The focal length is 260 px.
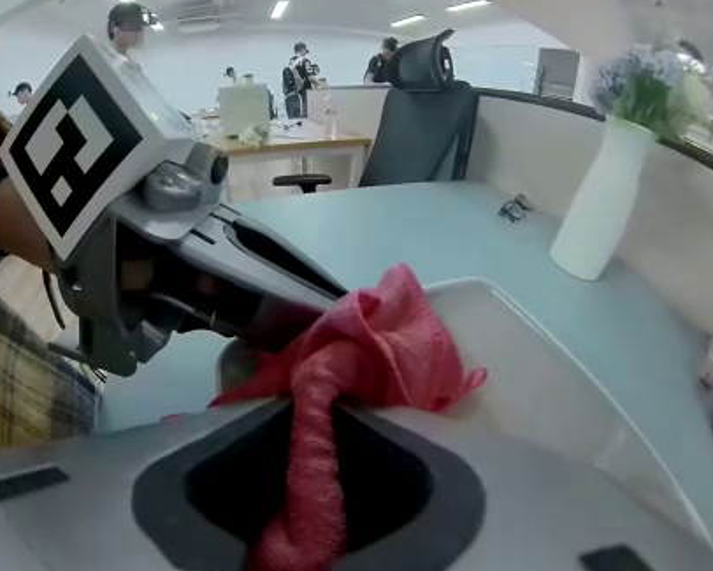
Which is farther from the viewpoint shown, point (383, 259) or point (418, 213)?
point (418, 213)

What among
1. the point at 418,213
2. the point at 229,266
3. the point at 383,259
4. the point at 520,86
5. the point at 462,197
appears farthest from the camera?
the point at 520,86

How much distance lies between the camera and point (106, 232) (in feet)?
0.221

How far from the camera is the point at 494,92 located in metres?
0.575

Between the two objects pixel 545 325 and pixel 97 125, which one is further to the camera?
pixel 545 325

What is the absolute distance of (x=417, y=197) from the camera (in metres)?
0.557

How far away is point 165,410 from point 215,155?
0.203 metres

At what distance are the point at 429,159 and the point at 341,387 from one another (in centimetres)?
67.9

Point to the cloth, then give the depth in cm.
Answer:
[353,352], 11.3 cm

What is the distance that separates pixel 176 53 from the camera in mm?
3100

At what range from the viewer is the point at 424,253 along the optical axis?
15.15 inches

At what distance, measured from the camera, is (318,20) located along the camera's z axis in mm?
3625

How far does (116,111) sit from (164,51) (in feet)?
20.121

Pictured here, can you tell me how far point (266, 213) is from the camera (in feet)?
1.503

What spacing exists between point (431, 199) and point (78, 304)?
0.588m

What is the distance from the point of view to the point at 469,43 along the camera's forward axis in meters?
3.591

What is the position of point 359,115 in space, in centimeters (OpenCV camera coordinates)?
(3.4, -87.9, 121.6)

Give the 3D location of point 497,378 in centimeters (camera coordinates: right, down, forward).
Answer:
(8.1, 5.3, 14.3)
